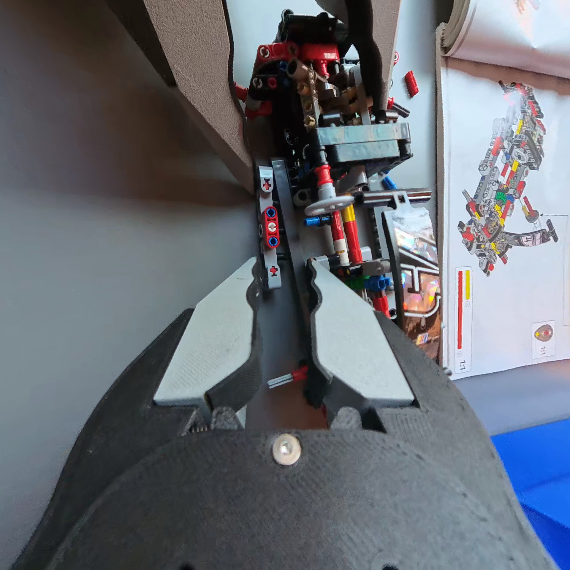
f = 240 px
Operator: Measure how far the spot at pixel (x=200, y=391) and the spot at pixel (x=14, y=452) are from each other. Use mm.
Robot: 145 millimetres.
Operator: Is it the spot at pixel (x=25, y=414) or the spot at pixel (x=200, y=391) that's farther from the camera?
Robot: The spot at pixel (x=25, y=414).
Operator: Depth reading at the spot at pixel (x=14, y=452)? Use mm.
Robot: 124 millimetres.
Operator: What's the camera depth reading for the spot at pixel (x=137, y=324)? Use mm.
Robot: 137 millimetres.
